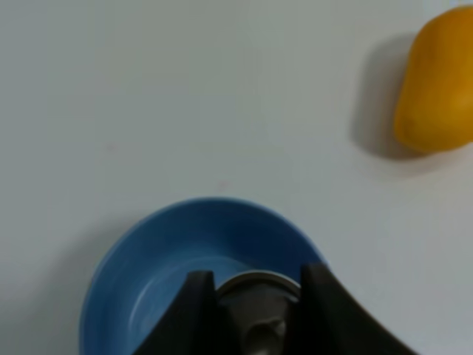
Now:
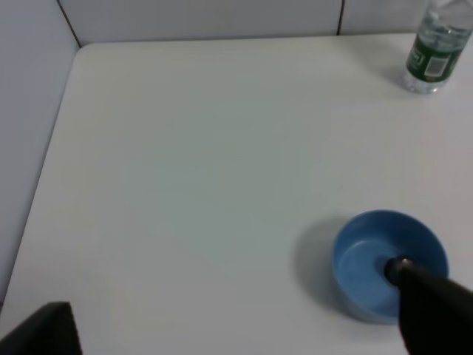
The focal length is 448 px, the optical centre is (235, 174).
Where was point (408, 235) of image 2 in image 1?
[205, 231]
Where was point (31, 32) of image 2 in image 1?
out of view
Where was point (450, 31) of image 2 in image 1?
out of view
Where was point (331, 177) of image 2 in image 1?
[52, 150]
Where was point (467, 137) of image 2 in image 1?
[270, 42]
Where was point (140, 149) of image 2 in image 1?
out of view
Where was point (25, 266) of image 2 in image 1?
out of view
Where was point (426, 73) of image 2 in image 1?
out of view
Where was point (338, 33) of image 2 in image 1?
out of view
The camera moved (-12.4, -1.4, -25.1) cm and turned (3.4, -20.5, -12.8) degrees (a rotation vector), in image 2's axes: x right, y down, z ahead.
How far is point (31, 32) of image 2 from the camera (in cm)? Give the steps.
Same point in image 1: out of view, so can't triangulate
Depth by eye ≈ 60.7 cm
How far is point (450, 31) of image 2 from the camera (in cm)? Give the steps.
Same point in image 1: out of view, so can't triangulate
Depth by eye ≈ 54.9 cm
